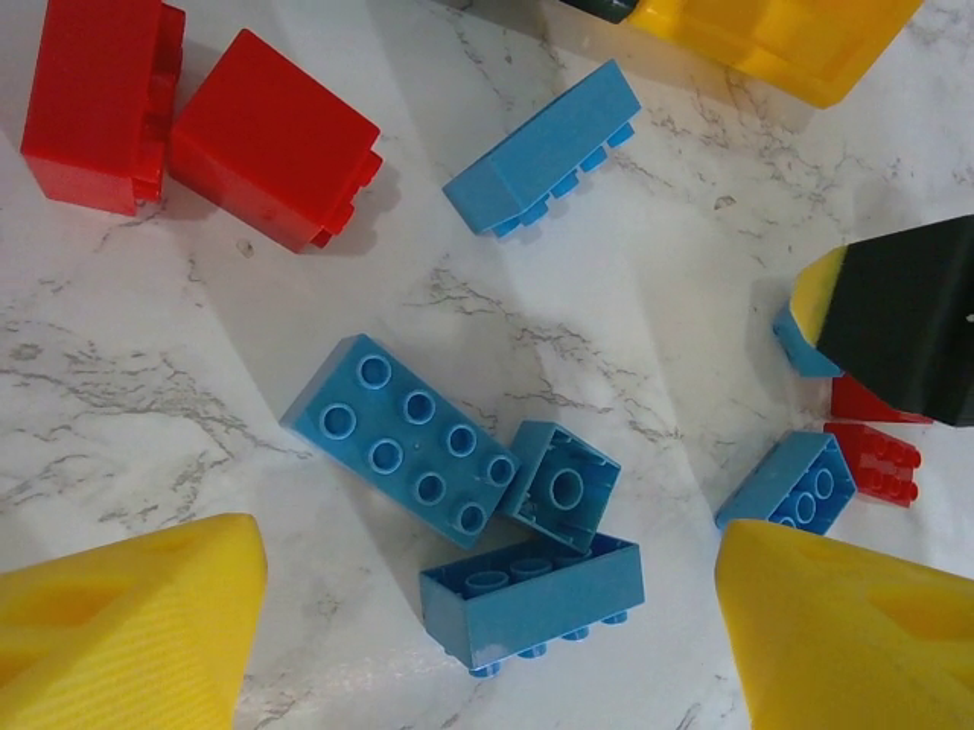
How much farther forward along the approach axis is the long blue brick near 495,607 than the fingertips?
4.0 cm along the approach axis.

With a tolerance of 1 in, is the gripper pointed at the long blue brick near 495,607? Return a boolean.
False

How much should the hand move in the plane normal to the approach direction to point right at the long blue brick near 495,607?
It's 0.1 cm to the right and 6.6 cm down.

